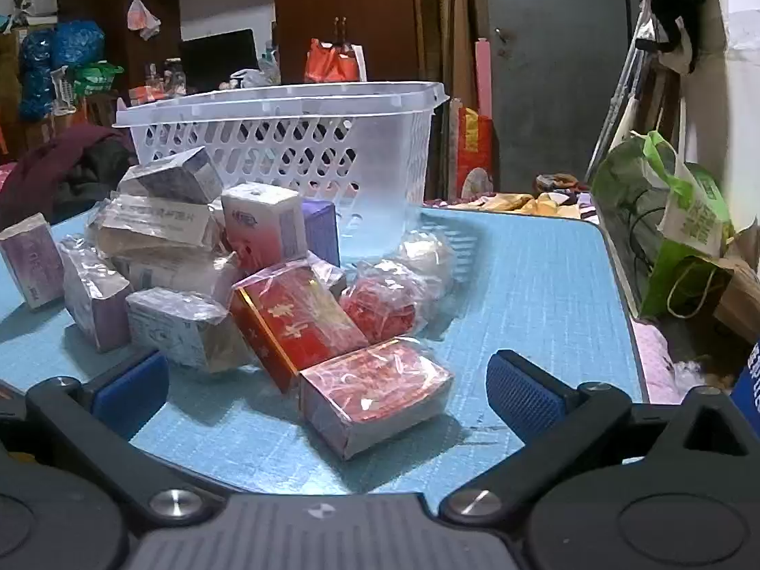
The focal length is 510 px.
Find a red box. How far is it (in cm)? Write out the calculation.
Position in the image: (291, 320)
Edges: (251, 346), (332, 296)
Size in the image = sqrt((332 - 251)^2 + (346 - 296)^2) = 95 px
Physical size ≈ 4.9 cm
Depth = focal length * physical size / size in the image = 510 * 4.9 / 95 = 26.3 cm
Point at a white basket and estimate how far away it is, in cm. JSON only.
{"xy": [348, 145], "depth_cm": 36.6}
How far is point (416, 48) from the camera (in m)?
2.391
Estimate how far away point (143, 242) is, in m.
0.306
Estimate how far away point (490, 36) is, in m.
2.502
